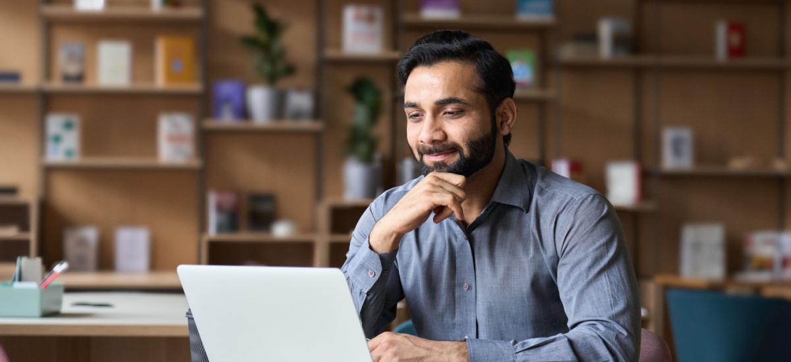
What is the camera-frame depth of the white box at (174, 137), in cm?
434.4
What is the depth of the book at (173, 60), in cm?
434.8
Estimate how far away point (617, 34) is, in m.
4.551
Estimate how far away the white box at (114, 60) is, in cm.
433.2
